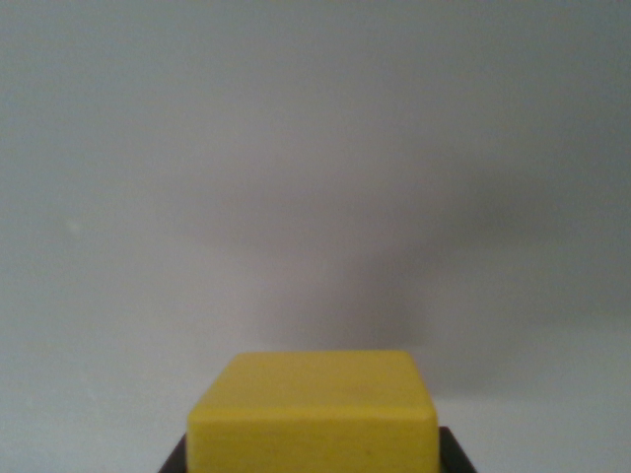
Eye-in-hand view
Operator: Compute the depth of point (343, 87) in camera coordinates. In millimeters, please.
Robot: 188 mm
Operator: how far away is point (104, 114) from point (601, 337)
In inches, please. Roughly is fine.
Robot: 7 in
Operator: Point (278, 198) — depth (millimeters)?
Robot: 191 mm
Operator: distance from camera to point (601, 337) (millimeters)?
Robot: 186 mm
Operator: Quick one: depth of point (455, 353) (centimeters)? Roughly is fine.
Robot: 19 cm
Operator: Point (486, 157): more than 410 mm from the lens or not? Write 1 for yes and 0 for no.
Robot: 0
